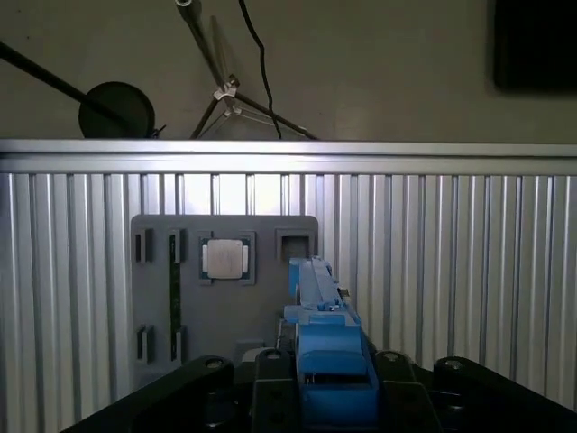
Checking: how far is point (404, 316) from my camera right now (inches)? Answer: Approximately 16.6 inches
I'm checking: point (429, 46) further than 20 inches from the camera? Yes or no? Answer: Yes
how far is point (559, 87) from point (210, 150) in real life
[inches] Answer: Approximately 54.7 inches
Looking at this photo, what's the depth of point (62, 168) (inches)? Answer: Approximately 15.3 inches
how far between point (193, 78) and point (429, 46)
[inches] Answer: Approximately 32.4 inches
